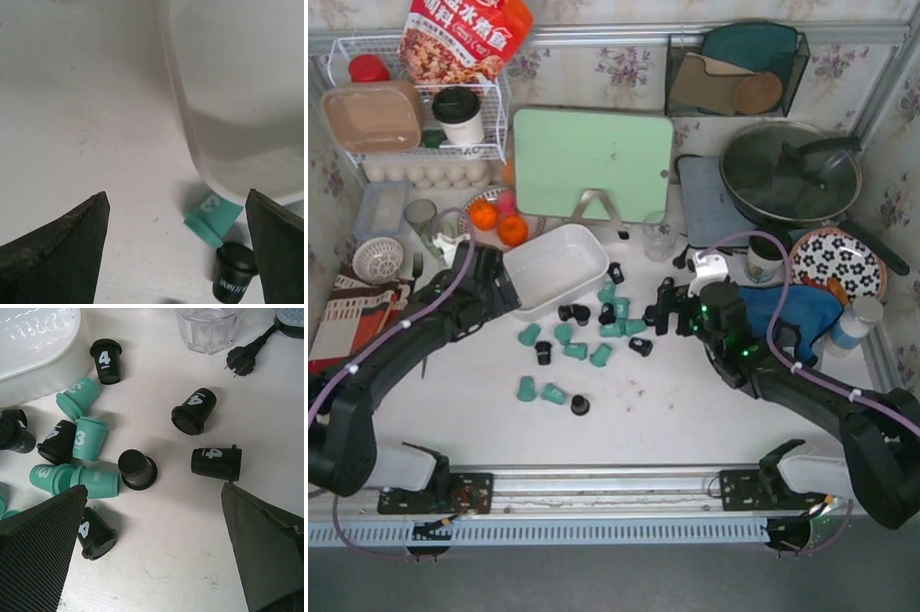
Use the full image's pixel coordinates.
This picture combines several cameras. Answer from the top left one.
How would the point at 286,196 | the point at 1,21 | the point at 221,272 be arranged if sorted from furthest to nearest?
the point at 221,272 → the point at 1,21 → the point at 286,196

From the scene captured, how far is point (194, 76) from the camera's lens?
22.5 cm

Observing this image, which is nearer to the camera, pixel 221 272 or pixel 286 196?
pixel 286 196

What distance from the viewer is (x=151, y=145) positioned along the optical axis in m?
0.230

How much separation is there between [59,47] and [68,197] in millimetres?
111

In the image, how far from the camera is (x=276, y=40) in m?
0.227

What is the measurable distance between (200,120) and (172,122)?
0.072 feet

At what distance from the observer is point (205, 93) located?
0.227 m

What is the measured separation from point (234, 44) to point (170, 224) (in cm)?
15.1

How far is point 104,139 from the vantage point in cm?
22.5

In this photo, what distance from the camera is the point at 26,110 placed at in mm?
216

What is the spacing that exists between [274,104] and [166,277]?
16.9 cm

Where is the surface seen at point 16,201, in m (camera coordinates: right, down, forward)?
(-0.102, 0.037, 0.224)

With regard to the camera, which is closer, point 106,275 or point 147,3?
point 147,3

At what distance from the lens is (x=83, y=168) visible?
22.6 centimetres

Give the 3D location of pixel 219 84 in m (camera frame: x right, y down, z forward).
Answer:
(0.052, -0.052, 0.228)

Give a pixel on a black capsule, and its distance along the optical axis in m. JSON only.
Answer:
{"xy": [233, 273], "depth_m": 0.221}

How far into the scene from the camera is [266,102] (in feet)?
0.768
